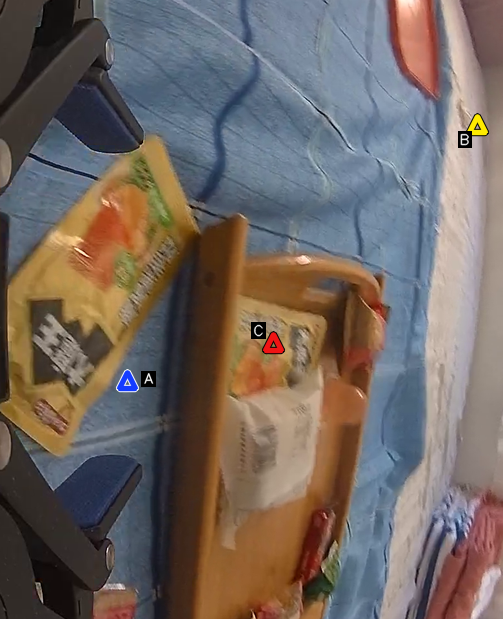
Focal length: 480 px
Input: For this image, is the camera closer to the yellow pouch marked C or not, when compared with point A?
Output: No
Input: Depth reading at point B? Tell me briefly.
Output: Around 1.245 meters.
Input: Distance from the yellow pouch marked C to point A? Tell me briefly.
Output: Best guess: 0.111 meters.
